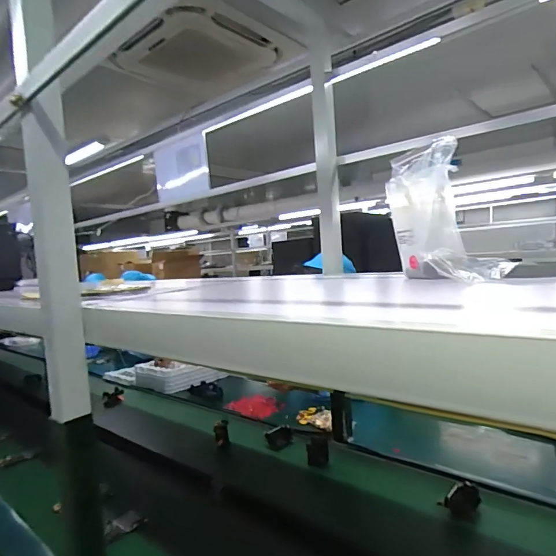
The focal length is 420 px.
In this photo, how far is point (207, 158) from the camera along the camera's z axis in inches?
55.62

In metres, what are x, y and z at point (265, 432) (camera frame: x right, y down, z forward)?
(-0.034, 0.426, 1.156)

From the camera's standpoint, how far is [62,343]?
54.7cm

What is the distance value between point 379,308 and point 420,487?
1.466ft

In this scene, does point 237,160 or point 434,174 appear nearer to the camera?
point 434,174

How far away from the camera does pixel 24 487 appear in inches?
46.25

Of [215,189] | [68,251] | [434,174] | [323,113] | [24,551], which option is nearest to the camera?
[68,251]

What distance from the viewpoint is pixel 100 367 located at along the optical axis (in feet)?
7.478

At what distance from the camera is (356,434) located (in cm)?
117.5

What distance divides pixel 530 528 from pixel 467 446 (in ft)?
0.930

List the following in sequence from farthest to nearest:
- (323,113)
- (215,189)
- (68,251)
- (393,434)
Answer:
(215,189)
(393,434)
(323,113)
(68,251)

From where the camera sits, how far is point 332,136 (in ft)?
3.458

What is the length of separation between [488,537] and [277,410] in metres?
0.772

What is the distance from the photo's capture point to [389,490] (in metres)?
0.922

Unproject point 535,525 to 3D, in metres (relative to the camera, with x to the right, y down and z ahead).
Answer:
(0.472, 0.454, 0.767)

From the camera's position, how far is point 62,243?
1.819ft

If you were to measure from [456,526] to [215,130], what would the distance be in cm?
126.6

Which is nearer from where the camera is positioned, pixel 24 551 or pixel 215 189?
pixel 24 551

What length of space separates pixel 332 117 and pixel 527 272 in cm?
63.7

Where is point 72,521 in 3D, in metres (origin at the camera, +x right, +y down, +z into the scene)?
(-0.289, 0.342, 0.588)

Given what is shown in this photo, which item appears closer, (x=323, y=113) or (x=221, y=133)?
(x=323, y=113)

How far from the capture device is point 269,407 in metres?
1.438

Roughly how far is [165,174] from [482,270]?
1172mm
